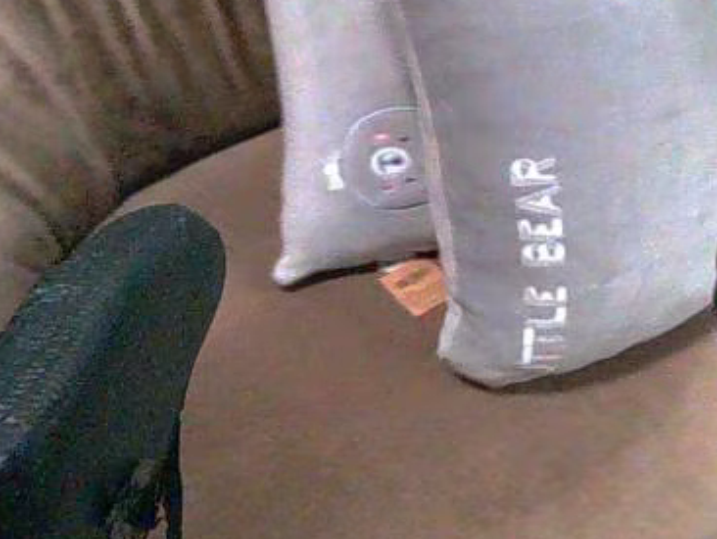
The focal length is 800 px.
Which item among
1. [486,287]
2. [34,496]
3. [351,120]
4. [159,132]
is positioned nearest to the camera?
[34,496]

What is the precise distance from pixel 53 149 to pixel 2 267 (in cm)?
11.1

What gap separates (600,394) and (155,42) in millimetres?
464

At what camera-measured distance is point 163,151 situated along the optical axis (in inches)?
29.35

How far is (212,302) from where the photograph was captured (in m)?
0.102

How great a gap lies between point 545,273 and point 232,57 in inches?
15.64

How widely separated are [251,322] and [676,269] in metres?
0.298

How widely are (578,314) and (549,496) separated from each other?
4.74 inches

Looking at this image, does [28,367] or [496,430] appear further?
[496,430]

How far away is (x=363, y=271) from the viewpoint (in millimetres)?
614

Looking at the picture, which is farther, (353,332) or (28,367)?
(353,332)

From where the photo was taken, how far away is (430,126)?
17.68 inches

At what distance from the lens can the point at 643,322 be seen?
0.493m

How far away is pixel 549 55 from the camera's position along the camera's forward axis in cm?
39.8

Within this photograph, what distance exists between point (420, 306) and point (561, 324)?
0.137 metres

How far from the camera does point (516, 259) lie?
0.457 meters

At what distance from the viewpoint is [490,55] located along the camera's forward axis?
1.318ft

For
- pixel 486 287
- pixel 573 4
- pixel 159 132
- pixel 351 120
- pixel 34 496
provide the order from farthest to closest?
1. pixel 159 132
2. pixel 351 120
3. pixel 486 287
4. pixel 573 4
5. pixel 34 496

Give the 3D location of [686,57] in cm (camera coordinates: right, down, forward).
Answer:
(17.8, -11.4, 41.5)

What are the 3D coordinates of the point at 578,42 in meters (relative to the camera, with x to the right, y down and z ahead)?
(0.114, -0.116, 0.396)

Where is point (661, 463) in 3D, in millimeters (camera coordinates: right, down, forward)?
(197, 125, 520)

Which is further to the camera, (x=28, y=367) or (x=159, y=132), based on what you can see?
(x=159, y=132)

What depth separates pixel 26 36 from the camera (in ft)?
2.056
